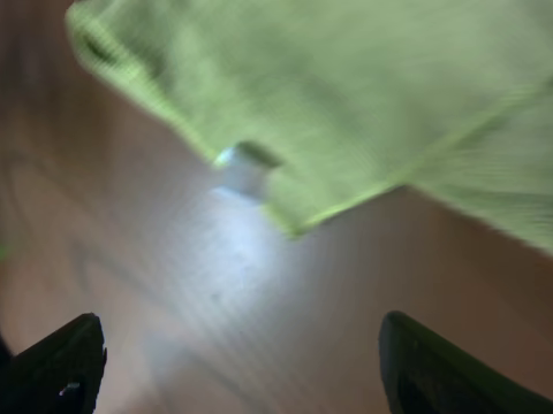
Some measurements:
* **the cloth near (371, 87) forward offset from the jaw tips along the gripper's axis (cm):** 10.2
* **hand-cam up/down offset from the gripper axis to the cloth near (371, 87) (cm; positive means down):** -5.0
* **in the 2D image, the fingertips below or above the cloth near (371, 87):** below
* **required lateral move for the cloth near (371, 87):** right
